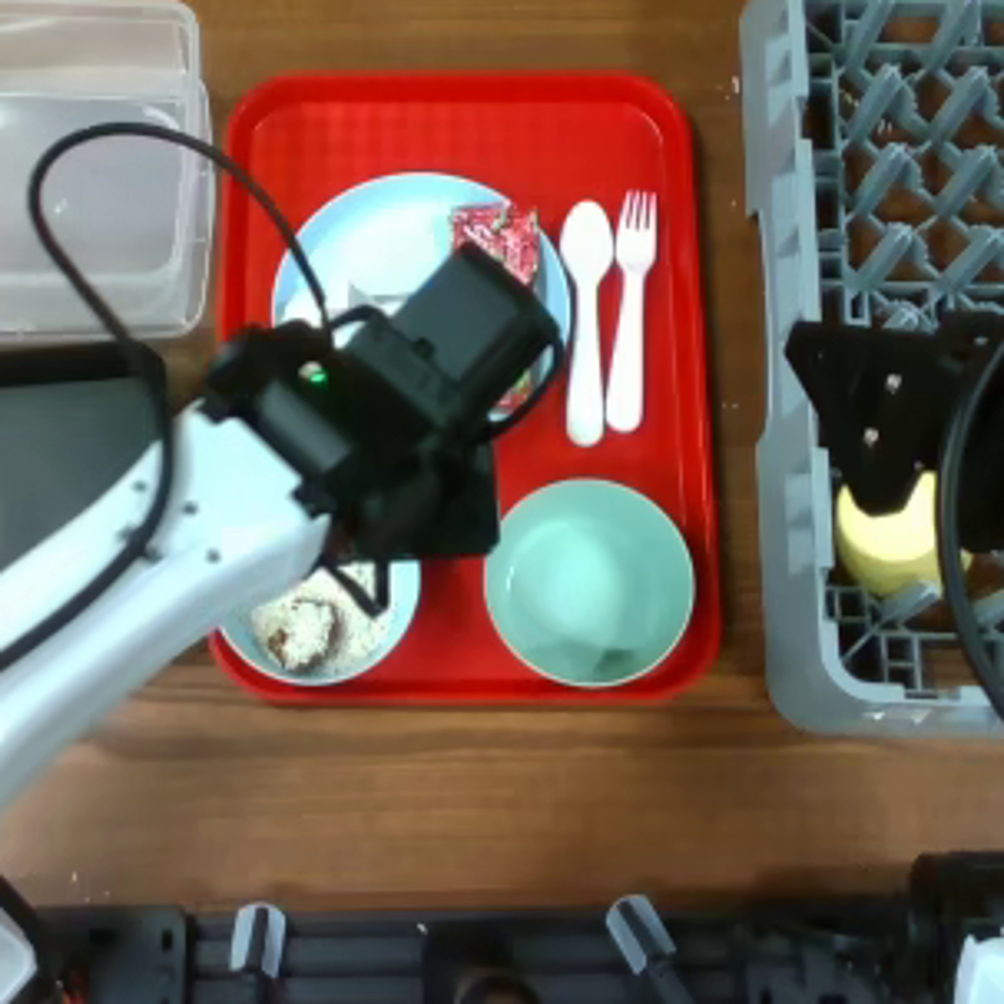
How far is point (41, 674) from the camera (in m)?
0.447
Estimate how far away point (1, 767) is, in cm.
43.5
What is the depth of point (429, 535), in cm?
69.4
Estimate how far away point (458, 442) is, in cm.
69.9
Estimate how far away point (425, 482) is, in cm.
55.3
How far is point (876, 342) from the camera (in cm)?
52.0
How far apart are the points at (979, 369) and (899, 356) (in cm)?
2.5
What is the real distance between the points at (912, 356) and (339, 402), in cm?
19.2
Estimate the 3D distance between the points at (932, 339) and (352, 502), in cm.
20.0
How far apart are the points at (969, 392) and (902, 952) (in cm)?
33.8
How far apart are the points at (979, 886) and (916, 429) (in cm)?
31.1
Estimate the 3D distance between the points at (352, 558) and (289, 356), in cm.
19.5
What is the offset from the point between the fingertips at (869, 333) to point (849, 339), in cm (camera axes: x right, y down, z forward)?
-2.5, 0.5, -5.8
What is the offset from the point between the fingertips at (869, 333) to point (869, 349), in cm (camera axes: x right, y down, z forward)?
-2.2, 0.9, -7.0
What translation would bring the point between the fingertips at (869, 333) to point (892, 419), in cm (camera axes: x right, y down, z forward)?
-1.5, 3.3, -7.6
